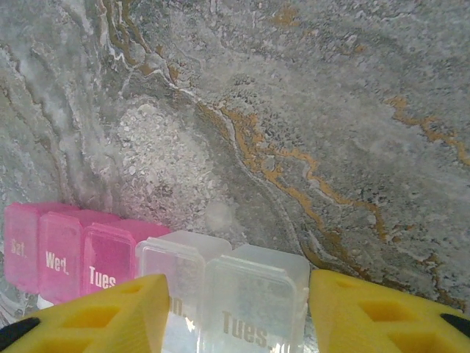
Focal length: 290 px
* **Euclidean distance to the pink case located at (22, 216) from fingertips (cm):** 10.7
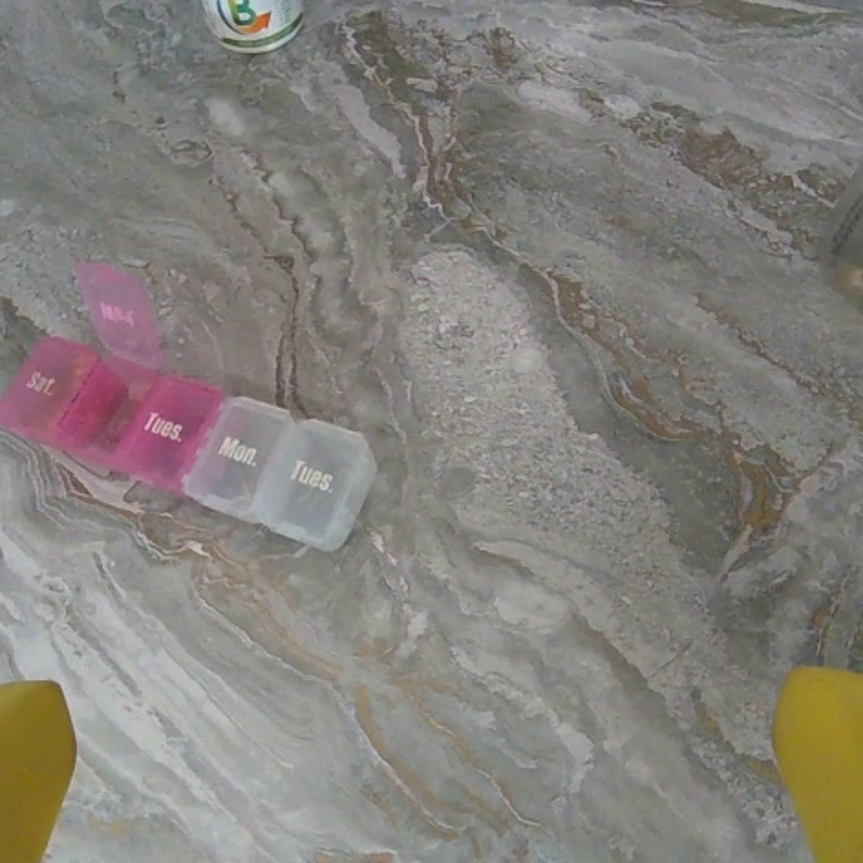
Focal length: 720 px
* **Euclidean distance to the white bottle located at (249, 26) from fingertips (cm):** 36.2
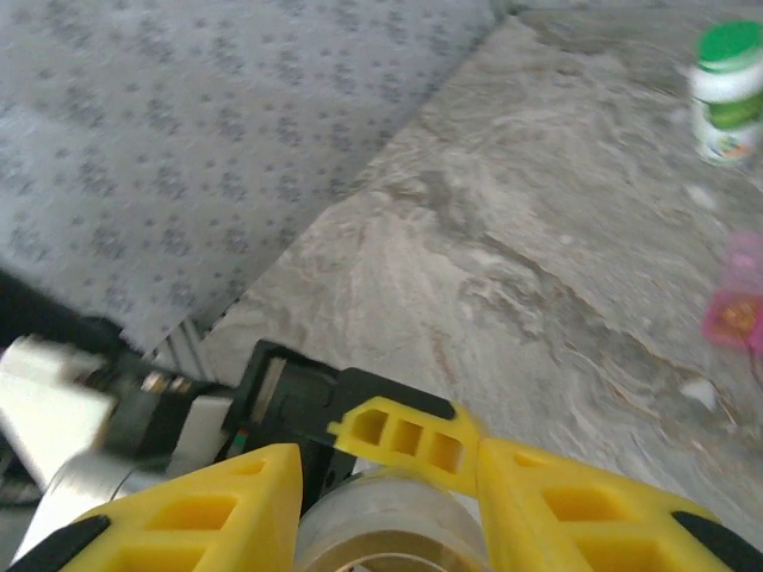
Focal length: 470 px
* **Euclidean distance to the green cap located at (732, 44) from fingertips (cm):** 40.8
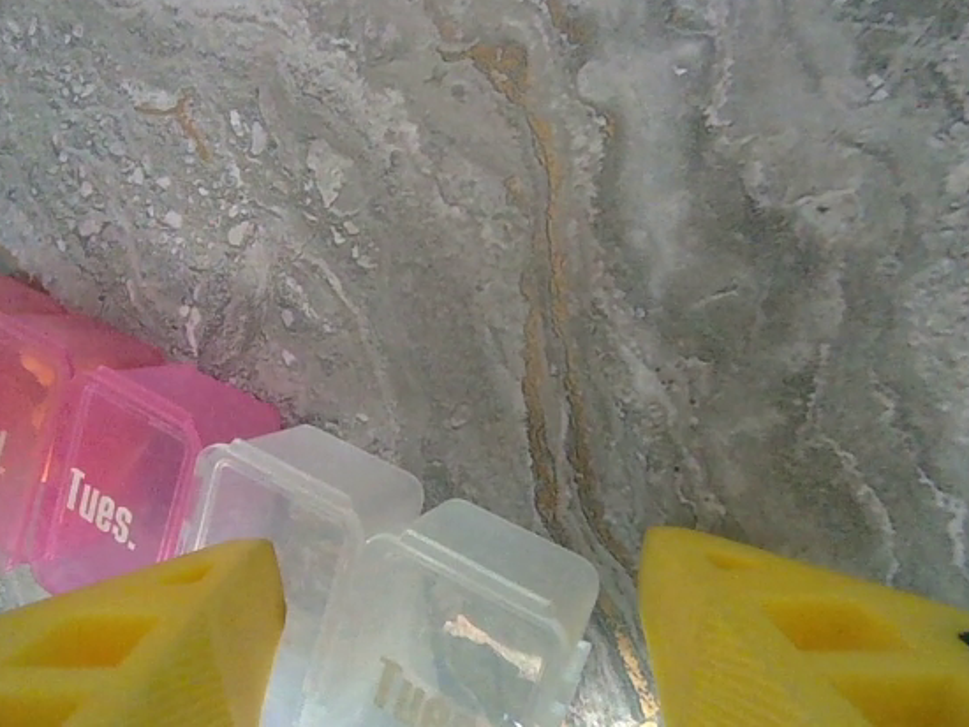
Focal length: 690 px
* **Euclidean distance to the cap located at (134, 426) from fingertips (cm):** 5.4
